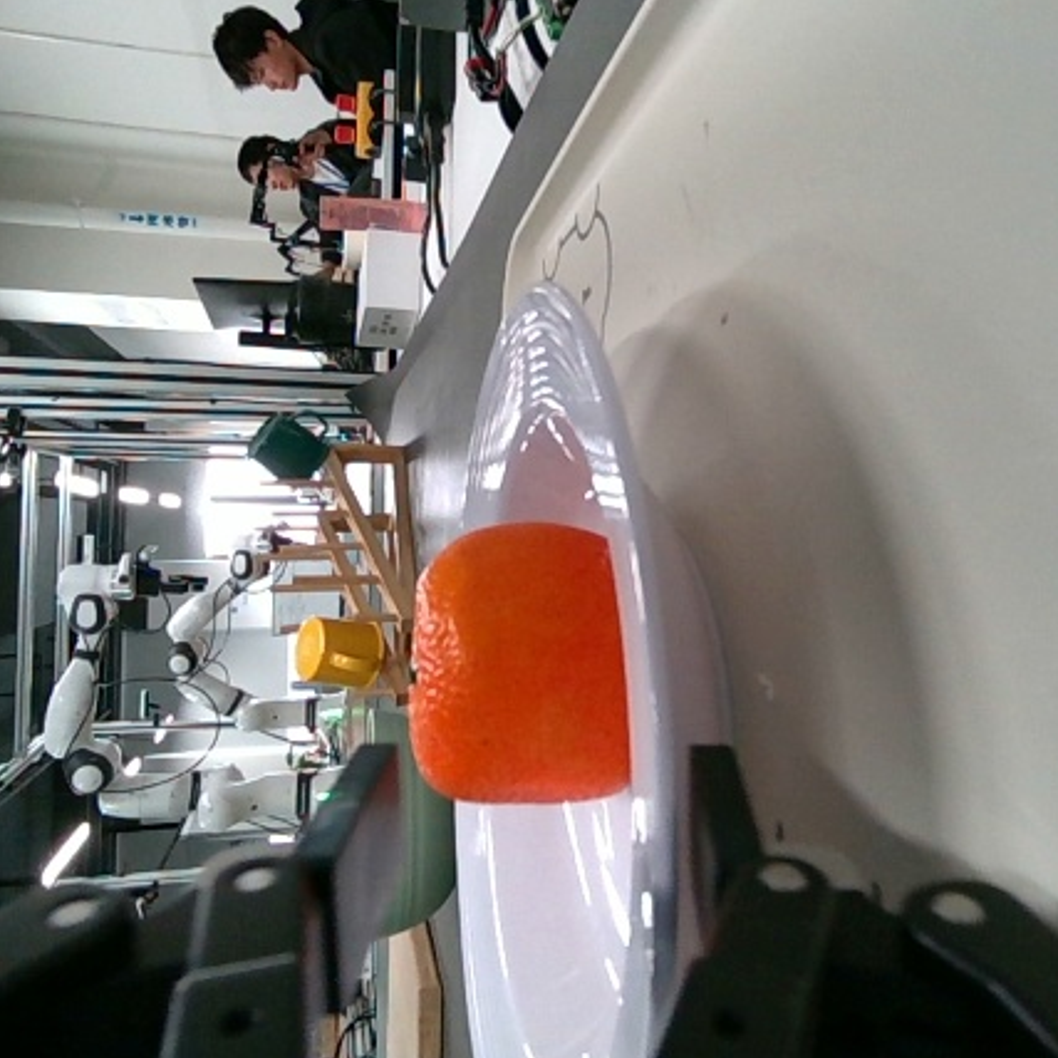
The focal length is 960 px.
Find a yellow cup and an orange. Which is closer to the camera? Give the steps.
Yellow cup: at (335, 650), depth ≈ 94.7 cm
Orange: at (516, 699), depth ≈ 20.7 cm
Comparison: 20.7 < 94.7
Closer to the camera: orange
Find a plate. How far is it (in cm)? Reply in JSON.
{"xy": [578, 925], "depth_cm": 25.6}
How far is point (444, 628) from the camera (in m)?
0.214
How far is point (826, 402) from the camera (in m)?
0.159
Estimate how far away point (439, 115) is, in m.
0.878
